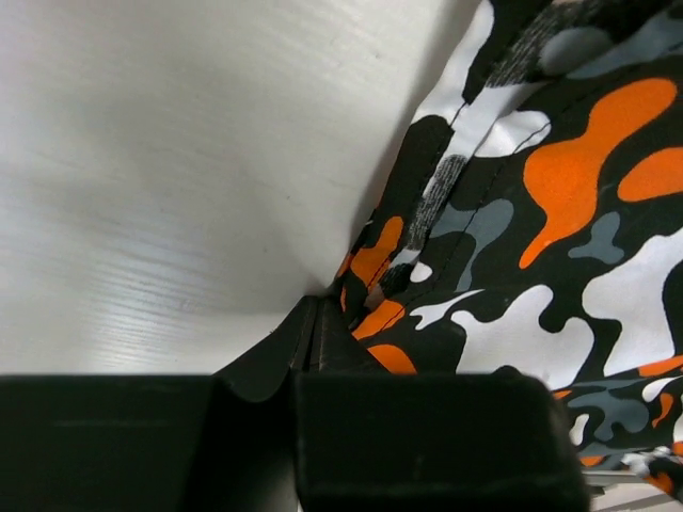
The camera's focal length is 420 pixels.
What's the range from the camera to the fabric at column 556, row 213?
About 12.1 cm
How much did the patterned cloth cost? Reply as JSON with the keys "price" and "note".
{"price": null, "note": "The photo doesn't show what the cloth cost."}
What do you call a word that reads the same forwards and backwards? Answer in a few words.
A palindrome
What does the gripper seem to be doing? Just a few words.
Gripping or handling a piece of cloth
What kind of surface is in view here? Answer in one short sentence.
It is a pale, smooth, slightly shiny surface.
